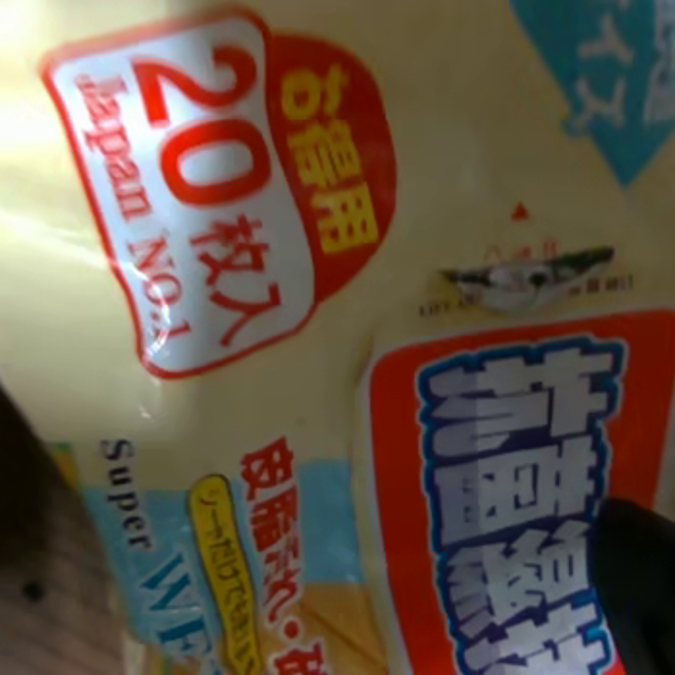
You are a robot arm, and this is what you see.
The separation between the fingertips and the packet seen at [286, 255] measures 49 mm.
